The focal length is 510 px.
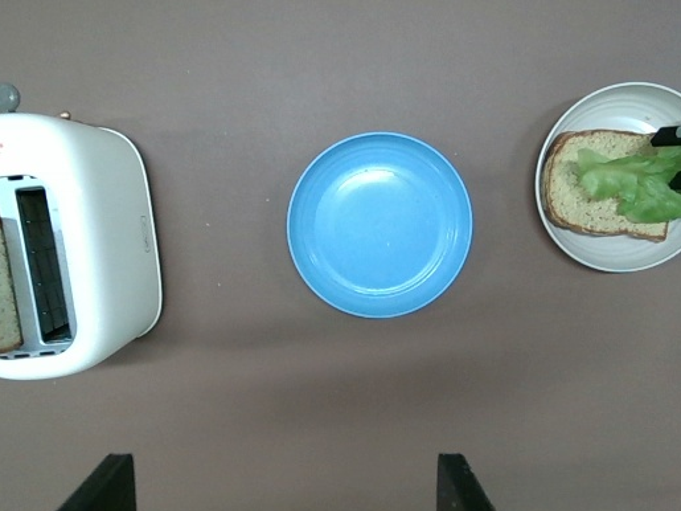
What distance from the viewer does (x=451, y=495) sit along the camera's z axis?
0.131 metres

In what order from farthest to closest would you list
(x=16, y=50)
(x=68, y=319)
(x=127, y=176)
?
(x=16, y=50)
(x=127, y=176)
(x=68, y=319)

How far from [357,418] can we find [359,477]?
74 mm

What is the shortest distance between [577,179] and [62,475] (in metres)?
0.686

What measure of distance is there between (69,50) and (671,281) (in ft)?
2.348

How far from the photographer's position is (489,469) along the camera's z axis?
0.612 m

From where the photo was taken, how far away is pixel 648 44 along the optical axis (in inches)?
22.19

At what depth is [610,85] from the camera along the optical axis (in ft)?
1.865

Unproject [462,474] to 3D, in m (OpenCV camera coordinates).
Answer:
(0.032, 0.057, 0.133)

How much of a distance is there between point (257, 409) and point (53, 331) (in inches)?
9.97

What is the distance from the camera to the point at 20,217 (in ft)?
1.345

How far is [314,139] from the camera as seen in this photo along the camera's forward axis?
56.3 centimetres

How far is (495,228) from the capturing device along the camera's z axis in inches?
22.86

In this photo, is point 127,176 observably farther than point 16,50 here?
No

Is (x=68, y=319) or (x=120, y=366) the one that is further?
(x=120, y=366)

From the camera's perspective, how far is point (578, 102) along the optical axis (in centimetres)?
55.1

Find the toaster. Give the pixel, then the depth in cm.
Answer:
[91, 231], 41.7 cm

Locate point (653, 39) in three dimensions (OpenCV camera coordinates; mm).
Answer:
(334, -231, 563)
